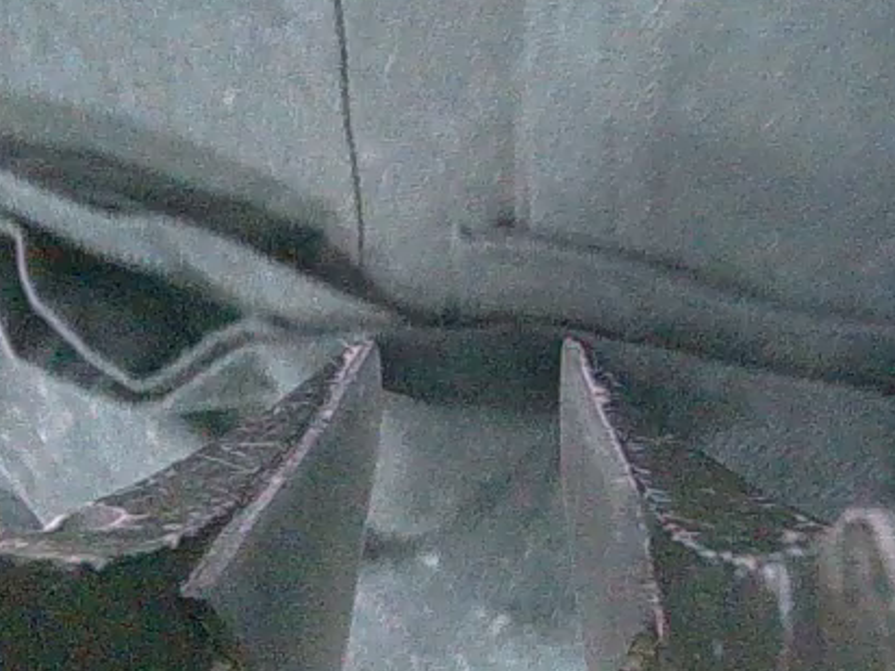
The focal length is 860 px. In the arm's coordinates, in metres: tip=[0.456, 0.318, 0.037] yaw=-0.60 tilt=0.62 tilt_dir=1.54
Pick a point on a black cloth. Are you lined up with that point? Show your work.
Black cloth: at (748, 66)
Where the gripper would land if lowered vertically: (467, 363)
Gap right in the image ≈ 0.042 m
Gap up in the image ≈ 0.053 m
Image right, in the arm's axes = (cos(yaw), sin(yaw)) = (cos(-0.60), sin(-0.60)) = (0.825, -0.565)
Image up, in the arm's axes = (-sin(yaw), cos(yaw)) = (0.565, 0.825)
Move = gap right × image right + gap up × image up = 0.042 × (0.825, -0.565) + 0.053 × (0.565, 0.825) = (0.065, 0.020) m
New position = tip + move = (0.456, 0.318) + (0.065, 0.020) = (0.521, 0.338) m
Distance to move = √(0.065² + 0.020²) = 0.068 m
Lined up (within 0.02 m)? 0.068 ≥ 0.02, so no
